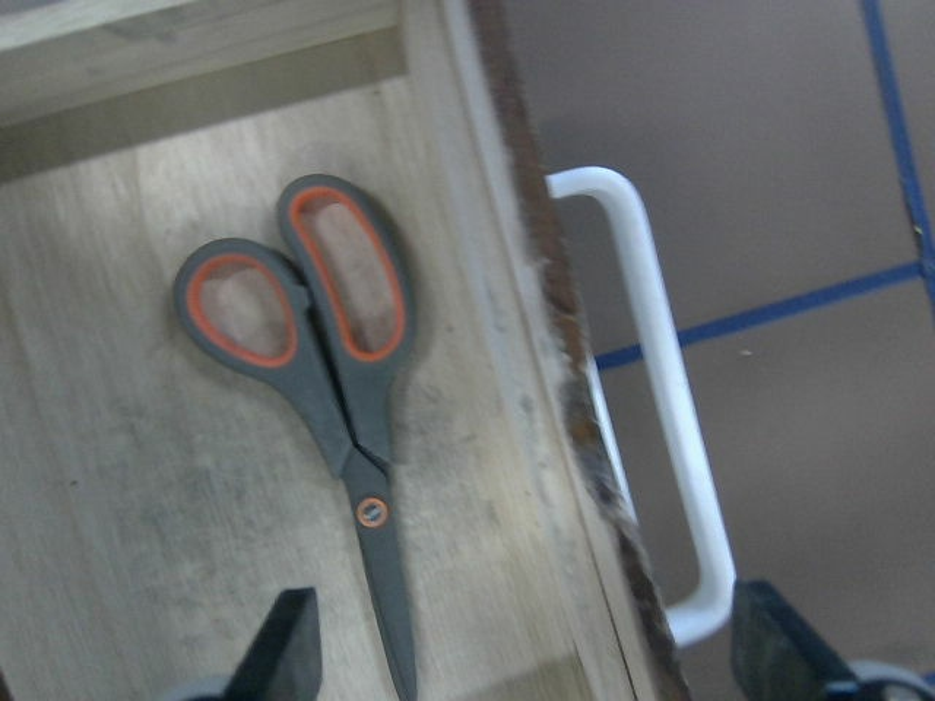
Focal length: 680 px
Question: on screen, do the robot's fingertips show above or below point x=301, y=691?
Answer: Above.

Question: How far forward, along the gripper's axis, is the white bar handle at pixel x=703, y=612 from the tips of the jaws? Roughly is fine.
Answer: 7 cm.

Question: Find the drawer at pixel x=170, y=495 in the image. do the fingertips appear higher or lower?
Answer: Lower.

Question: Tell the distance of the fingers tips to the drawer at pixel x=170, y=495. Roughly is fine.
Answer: 14 cm.

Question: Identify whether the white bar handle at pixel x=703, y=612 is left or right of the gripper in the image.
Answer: Right.

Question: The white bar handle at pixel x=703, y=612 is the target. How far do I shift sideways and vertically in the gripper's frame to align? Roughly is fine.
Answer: 7 cm right / 4 cm down.

